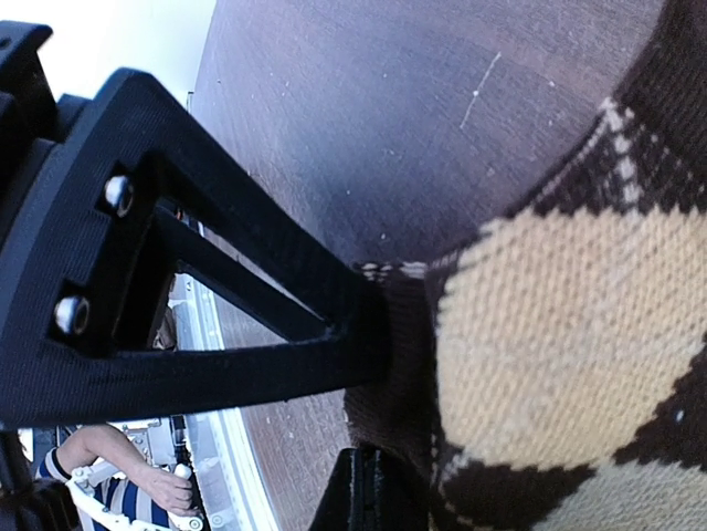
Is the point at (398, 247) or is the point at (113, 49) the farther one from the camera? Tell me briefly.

The point at (113, 49).

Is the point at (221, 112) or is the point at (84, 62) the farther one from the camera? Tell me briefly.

The point at (84, 62).

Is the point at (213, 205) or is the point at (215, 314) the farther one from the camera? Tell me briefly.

The point at (215, 314).

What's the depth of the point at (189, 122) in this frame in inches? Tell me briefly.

Roughly 2.5 in from the viewpoint.

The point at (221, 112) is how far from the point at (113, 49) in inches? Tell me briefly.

Approximately 13.5 in.

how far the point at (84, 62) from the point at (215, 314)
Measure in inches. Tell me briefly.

That's roughly 18.4 in.

